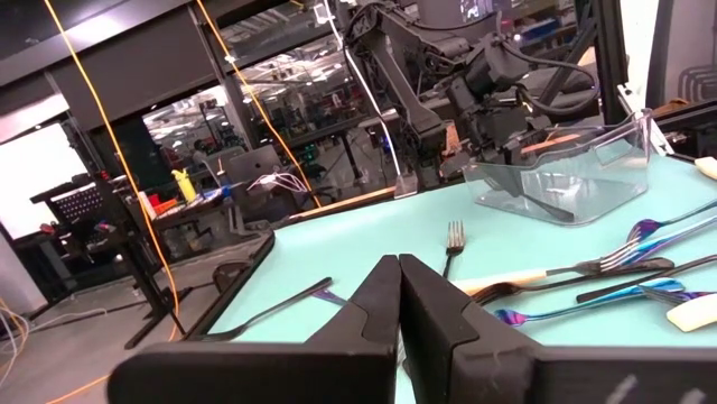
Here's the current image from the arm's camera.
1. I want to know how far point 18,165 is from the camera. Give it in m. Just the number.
3.44
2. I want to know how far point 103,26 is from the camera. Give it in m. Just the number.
2.93
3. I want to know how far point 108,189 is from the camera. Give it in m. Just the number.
2.12
